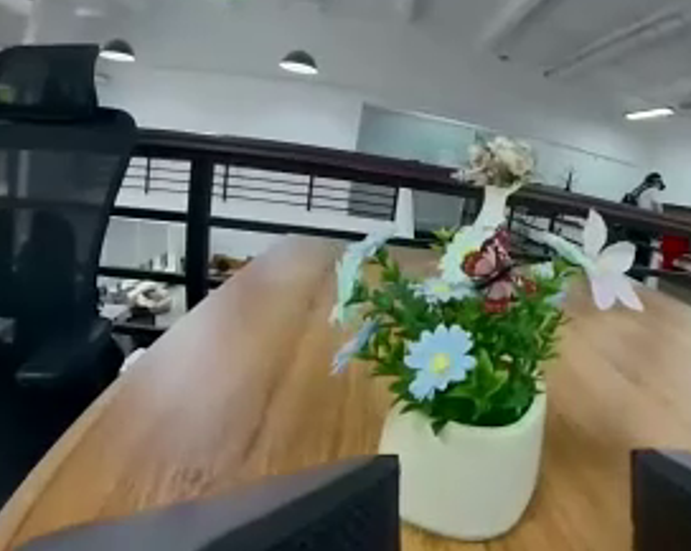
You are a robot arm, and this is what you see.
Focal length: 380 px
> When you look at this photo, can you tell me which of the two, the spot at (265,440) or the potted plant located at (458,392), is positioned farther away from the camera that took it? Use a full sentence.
Between the potted plant located at (458,392) and the spot at (265,440), the one that lies farther from the camera is the spot at (265,440).
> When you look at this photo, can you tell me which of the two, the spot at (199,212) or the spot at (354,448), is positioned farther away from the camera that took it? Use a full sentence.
Between the spot at (354,448) and the spot at (199,212), the one that lies farther from the camera is the spot at (199,212).
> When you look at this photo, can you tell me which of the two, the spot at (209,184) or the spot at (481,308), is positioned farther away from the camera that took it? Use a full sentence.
Between the spot at (481,308) and the spot at (209,184), the one that lies farther from the camera is the spot at (209,184).
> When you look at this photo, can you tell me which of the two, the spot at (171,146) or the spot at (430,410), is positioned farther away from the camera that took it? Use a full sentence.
Between the spot at (430,410) and the spot at (171,146), the one that lies farther from the camera is the spot at (171,146).
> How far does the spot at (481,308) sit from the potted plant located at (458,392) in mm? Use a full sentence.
The direct distance between the potted plant located at (458,392) and the spot at (481,308) works out to 44 millimetres.
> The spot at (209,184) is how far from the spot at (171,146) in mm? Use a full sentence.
A string stretched from the spot at (171,146) to the spot at (209,184) would measure 150 millimetres.
